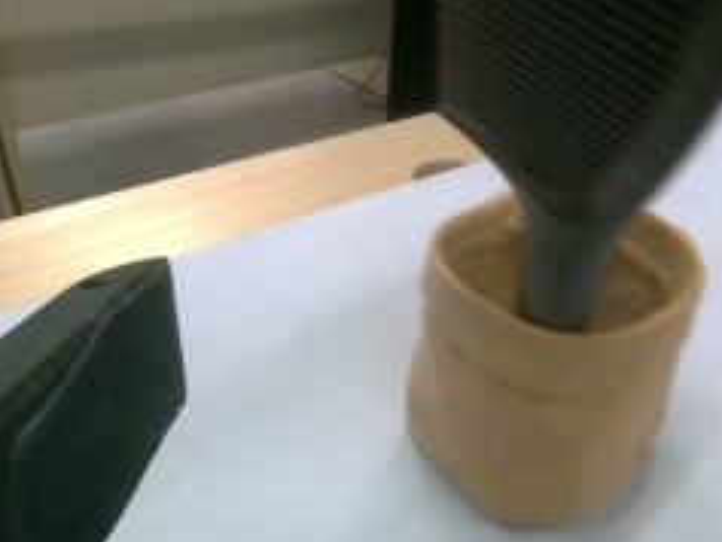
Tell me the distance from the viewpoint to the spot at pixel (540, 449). 16.7cm
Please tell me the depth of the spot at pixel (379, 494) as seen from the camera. 20.1cm
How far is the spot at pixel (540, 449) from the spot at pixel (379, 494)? 5.7cm
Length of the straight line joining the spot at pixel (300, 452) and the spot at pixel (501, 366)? 8.4cm
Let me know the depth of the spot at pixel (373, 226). 31.9cm
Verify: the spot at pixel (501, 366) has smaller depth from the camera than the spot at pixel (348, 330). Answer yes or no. yes
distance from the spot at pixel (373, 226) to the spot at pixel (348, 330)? 7.5cm
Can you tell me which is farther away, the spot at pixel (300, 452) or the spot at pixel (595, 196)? the spot at pixel (300, 452)
